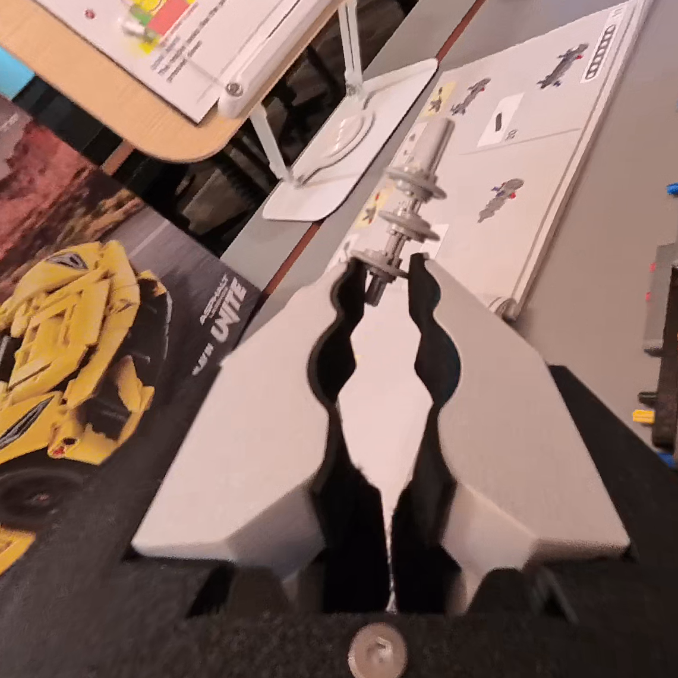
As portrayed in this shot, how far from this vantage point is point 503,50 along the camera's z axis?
40.6 centimetres

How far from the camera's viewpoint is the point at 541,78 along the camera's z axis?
34.3 centimetres

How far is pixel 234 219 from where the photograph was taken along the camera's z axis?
2.44m

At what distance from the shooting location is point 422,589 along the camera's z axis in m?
0.18

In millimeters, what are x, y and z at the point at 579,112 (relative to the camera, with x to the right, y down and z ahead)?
(159, -149, 293)

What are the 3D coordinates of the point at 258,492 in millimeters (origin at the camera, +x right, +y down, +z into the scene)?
(-11, 22, 73)

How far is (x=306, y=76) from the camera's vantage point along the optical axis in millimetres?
3425

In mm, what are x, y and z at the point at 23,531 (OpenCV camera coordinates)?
(-198, 122, 334)

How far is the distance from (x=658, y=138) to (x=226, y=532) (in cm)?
29.2

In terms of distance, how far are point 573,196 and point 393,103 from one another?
1.001 feet

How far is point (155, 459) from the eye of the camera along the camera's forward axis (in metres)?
0.08

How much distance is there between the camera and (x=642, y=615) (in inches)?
2.14

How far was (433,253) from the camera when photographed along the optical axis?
12.34 inches

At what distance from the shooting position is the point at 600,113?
0.28 m
